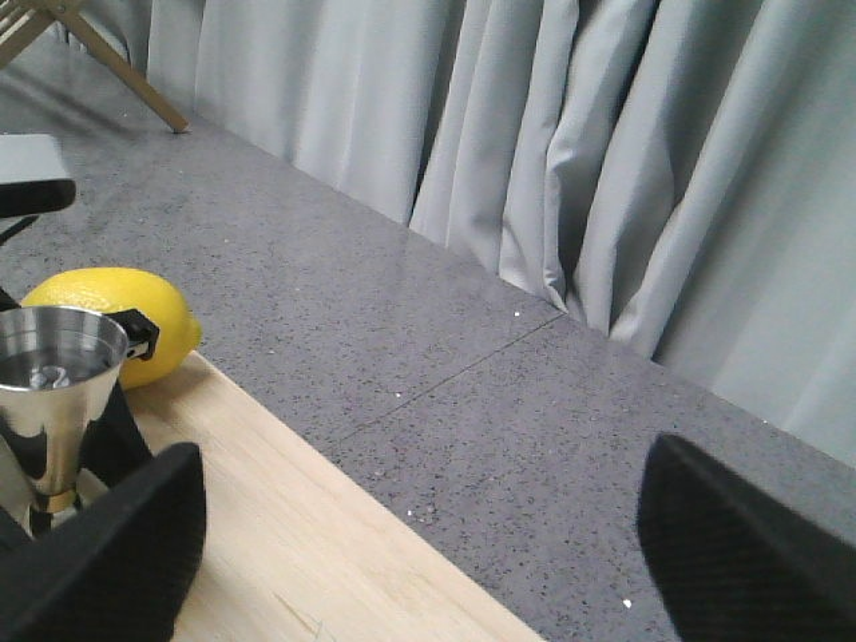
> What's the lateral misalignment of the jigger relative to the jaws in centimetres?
12.0 centimeters to the left
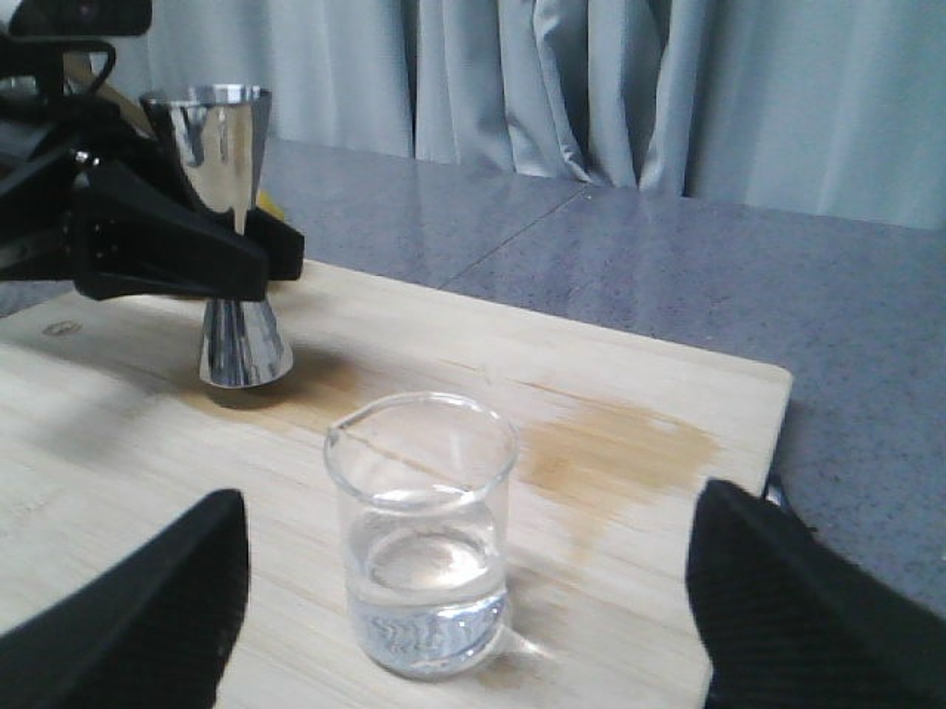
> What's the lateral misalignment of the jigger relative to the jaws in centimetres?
9.2 centimeters to the left
